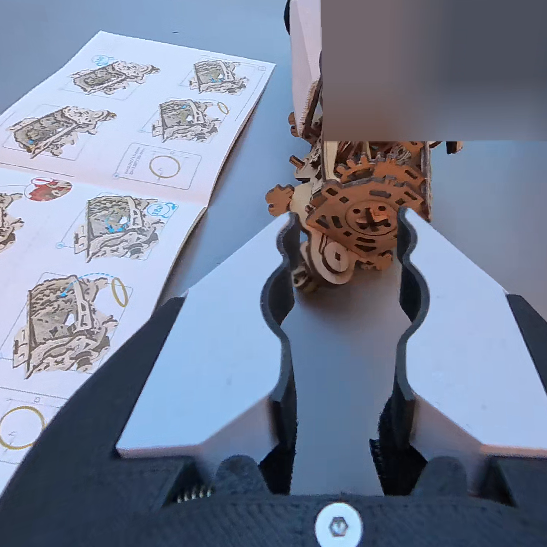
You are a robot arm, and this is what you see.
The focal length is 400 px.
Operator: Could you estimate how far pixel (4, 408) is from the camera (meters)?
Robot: 0.194 meters
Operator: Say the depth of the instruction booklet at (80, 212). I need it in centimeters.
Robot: 23.9 centimeters
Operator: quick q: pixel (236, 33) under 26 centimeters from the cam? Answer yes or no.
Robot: No
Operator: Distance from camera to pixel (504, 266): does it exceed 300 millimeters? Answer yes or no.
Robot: No
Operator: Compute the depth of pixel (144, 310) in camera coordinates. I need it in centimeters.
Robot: 20.8 centimeters
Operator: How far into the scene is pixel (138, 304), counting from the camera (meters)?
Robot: 0.210 meters
